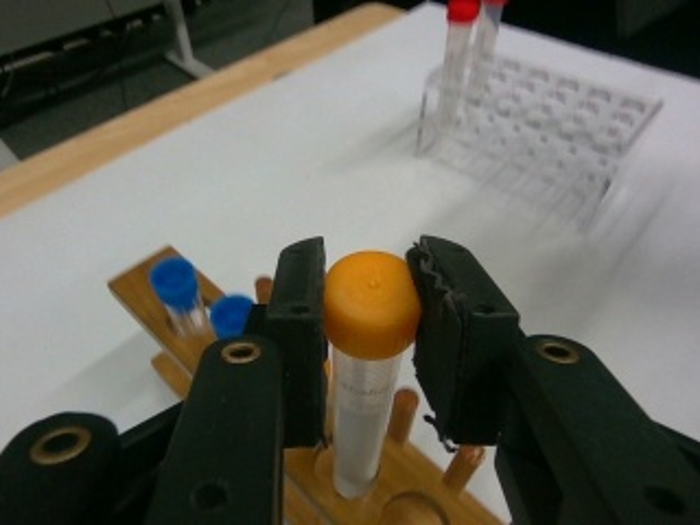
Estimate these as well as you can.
For this image, determine the depth of the surface at (554,20). (Unit: mm) Roughly is fine.
975 mm
When you look at this picture and think about how far things are from the camera, which would you say is nearer, the orange-capped tube at (366,362) or the surface at (576,103)?
the orange-capped tube at (366,362)
What depth would a depth sensor at the camera report for the surface at (685,127) in mm? Roughly is fine.
457 mm
What distance separates the surface at (14,73) from the camera in mm? Roughly is fine.
1781 mm
